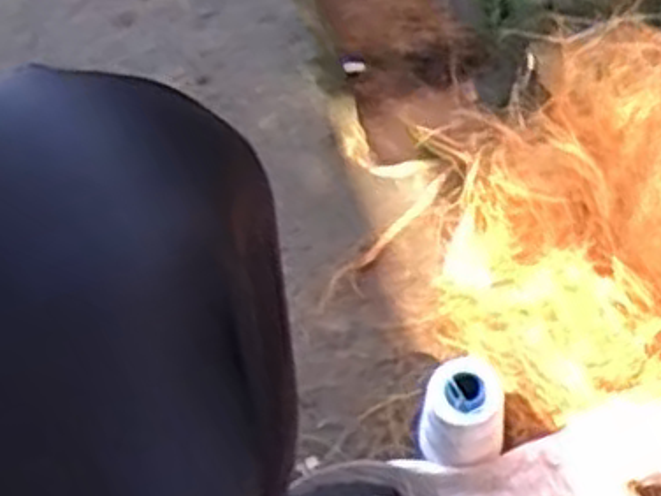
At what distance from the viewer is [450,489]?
0.756m

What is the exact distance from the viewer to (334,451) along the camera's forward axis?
0.809 metres

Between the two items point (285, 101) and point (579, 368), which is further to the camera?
point (285, 101)

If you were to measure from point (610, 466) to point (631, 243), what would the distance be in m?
0.158

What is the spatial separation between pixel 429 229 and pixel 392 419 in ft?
0.528

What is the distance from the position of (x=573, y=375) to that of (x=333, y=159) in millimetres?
279

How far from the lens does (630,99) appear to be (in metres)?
0.799

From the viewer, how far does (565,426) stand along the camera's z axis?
0.772m

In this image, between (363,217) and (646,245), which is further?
(363,217)

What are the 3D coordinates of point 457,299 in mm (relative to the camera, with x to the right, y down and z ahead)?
(96, 39, 835)

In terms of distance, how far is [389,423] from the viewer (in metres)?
0.804

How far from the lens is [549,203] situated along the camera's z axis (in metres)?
0.786

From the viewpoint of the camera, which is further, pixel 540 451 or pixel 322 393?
pixel 322 393

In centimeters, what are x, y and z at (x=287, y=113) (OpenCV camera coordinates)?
(-3.6, -11.4, 95.1)

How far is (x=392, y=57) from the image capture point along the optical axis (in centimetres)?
117.0

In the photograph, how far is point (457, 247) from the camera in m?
0.850

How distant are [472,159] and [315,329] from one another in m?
0.183

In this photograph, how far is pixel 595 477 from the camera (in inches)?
29.94

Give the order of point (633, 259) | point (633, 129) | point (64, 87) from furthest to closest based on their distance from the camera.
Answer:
point (633, 129) → point (633, 259) → point (64, 87)

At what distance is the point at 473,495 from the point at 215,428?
413mm

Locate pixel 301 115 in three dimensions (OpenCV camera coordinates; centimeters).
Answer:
(-2.4, -11.1, 94.5)

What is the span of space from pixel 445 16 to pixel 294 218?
14.33 inches

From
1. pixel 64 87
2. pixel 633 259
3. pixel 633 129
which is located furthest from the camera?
pixel 633 129
